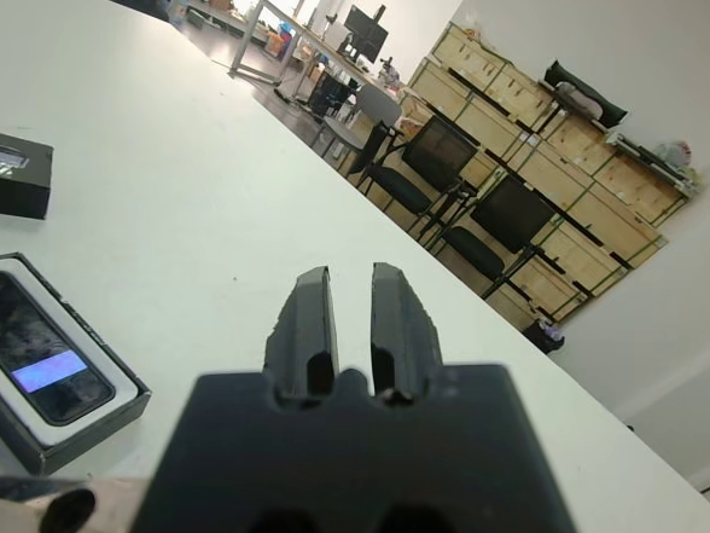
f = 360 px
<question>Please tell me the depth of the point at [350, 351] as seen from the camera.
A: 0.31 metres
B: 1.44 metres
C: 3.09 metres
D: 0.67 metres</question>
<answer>A</answer>
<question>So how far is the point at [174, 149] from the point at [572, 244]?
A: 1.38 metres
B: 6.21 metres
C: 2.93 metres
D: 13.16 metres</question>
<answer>C</answer>
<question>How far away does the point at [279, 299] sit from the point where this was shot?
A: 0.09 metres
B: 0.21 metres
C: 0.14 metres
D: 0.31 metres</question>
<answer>D</answer>
